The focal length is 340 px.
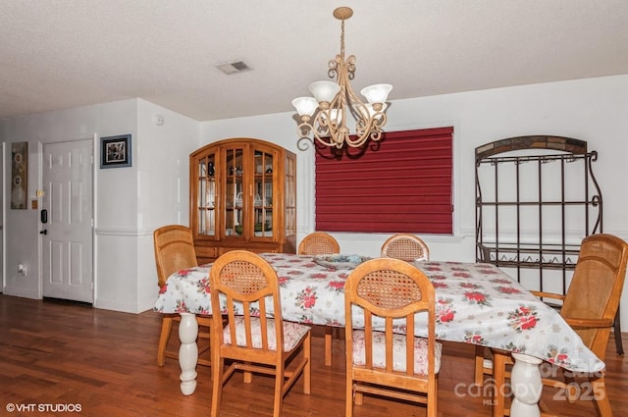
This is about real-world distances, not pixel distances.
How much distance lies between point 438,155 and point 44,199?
15.4 ft

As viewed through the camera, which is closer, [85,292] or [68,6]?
[68,6]

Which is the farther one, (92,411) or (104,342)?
(104,342)

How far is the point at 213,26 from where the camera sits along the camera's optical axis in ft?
7.16

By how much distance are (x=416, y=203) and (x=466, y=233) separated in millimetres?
580

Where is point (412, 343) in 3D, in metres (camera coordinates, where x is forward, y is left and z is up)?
(1.41, -0.41, -0.57)

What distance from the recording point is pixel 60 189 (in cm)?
405

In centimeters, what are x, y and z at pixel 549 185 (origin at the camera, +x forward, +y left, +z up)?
(320, -224, 21)

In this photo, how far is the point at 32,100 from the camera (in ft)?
12.0

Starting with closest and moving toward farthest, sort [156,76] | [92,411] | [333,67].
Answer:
1. [92,411]
2. [333,67]
3. [156,76]

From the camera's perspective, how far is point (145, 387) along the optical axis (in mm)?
2094

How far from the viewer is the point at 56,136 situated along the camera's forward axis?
4070mm

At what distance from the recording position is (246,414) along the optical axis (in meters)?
1.81

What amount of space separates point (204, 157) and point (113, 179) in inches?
39.8

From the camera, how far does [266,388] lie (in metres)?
2.08

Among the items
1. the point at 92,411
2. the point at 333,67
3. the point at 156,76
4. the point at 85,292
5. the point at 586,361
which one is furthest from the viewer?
the point at 85,292

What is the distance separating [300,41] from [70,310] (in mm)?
3724

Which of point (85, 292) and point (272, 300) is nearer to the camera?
point (272, 300)

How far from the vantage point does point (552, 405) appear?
6.25 ft

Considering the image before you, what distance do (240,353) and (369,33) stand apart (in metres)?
2.15

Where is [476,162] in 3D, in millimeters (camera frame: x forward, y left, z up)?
(3338, -1613, 458)

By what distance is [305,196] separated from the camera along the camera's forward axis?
161 inches

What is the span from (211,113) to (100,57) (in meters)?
1.61
